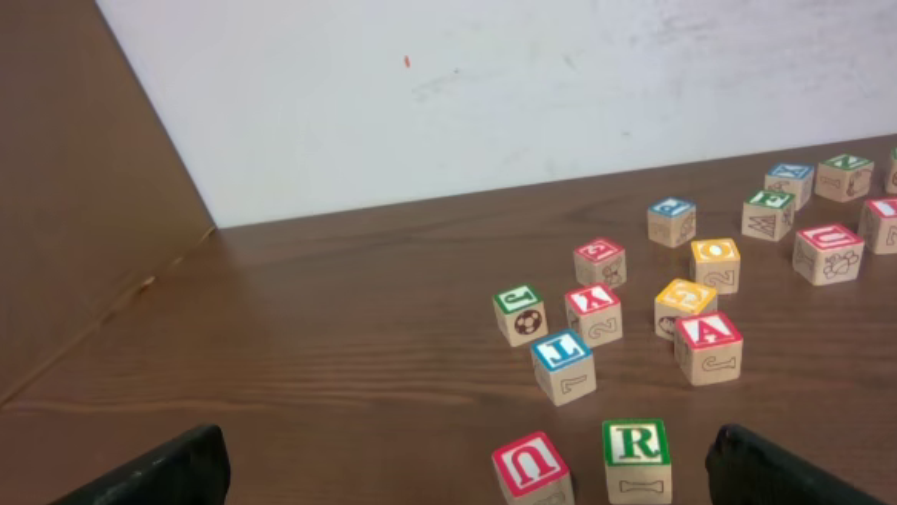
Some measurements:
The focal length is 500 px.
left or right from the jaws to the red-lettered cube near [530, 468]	Right.
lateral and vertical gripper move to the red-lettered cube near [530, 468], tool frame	Right 0.033 m; down 0.118 m.
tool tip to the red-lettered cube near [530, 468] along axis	0.106 m.
